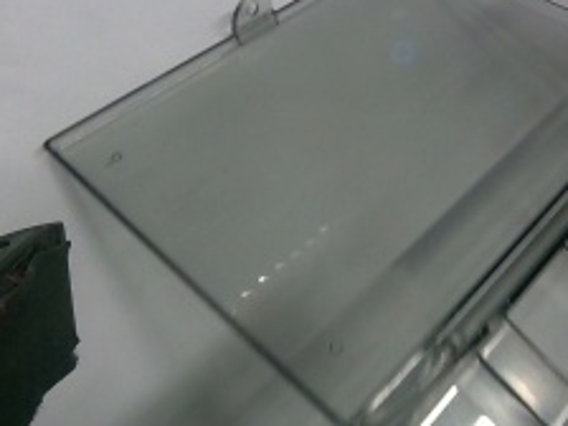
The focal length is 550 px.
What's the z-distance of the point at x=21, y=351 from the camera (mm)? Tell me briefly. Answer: Somewhere near 75mm.
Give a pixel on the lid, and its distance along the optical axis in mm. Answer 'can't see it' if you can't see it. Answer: x=371, y=166, 198mm
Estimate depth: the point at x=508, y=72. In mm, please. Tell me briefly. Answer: That's 235mm.
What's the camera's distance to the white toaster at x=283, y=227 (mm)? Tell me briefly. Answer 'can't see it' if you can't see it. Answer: can't see it
